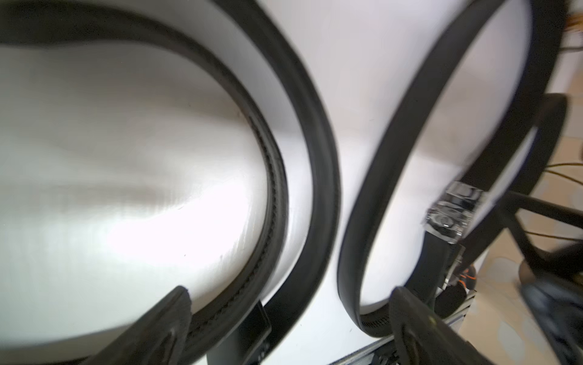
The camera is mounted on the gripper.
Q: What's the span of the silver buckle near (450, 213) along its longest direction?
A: 80 mm
